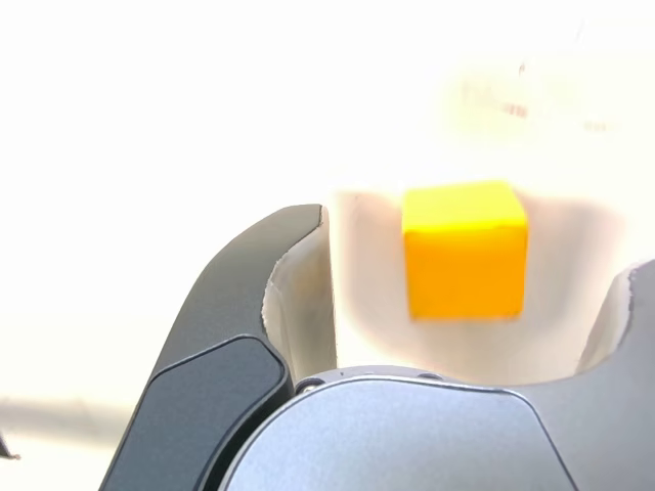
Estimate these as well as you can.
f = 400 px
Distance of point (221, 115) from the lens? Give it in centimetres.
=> 16.7 cm
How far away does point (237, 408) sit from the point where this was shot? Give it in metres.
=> 0.062 m
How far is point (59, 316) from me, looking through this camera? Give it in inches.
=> 9.6 in
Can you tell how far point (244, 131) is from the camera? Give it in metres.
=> 0.168 m
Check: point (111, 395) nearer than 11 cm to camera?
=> no
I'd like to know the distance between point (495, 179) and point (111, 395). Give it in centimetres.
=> 27.2 cm
